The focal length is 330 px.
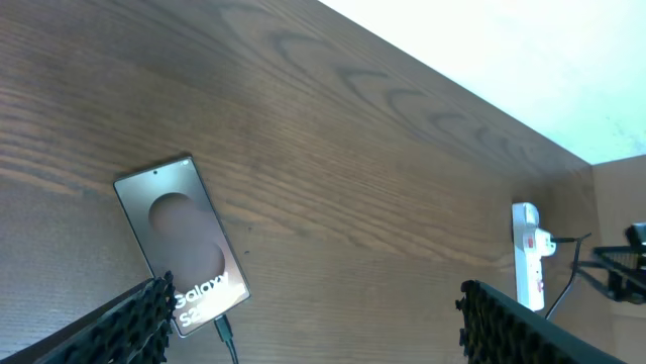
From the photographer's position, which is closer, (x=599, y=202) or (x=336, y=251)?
(x=336, y=251)

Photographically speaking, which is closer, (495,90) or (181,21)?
(181,21)

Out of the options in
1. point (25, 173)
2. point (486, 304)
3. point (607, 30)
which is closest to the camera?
point (486, 304)

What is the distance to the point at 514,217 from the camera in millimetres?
673

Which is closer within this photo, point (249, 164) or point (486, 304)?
point (486, 304)

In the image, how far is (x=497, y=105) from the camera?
72.3cm

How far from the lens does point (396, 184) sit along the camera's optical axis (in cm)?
51.1

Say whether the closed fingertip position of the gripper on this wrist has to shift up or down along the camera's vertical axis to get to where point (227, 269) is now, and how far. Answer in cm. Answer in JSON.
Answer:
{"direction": "down", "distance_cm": 5.7}

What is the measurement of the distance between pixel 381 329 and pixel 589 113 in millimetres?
672

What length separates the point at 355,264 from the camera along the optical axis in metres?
0.443

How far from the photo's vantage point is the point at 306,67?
45.8 cm

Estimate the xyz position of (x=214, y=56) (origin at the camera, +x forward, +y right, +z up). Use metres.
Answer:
(0.388, -0.132, 0.150)

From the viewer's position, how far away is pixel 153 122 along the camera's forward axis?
0.339 metres

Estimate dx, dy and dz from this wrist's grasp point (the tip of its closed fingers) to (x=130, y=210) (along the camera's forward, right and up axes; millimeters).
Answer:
(211, -183, 7)

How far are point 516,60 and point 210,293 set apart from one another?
612 millimetres

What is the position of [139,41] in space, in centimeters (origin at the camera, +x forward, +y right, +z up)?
(34.5, -19.8, 14.9)

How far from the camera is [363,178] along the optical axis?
47.9 centimetres

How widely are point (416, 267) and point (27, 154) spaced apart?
48.0 cm

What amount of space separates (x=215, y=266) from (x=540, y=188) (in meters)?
0.756

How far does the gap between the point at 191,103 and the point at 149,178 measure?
0.320 ft

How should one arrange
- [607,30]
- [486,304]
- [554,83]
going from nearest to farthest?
[486,304], [607,30], [554,83]

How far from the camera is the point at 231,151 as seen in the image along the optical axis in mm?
379

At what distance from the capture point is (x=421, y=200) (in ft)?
1.758

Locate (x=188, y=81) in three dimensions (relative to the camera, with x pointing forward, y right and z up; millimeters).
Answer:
(366, -154, 113)

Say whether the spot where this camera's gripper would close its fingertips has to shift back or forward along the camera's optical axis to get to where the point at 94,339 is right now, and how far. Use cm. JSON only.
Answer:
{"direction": "back", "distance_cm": 3.1}

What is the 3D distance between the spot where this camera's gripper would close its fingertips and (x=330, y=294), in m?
0.336

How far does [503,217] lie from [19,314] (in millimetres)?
723
